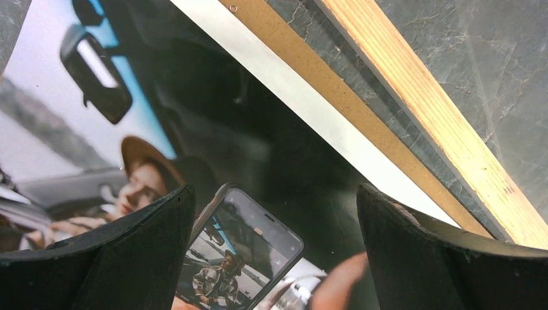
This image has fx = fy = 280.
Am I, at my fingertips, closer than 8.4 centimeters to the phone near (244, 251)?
yep
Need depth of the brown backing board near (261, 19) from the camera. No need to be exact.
That's 15 centimeters.
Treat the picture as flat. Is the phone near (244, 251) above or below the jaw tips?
In the picture, the phone near (244, 251) is below the jaw tips.
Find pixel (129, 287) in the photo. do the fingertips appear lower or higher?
The fingertips are higher in the photo.
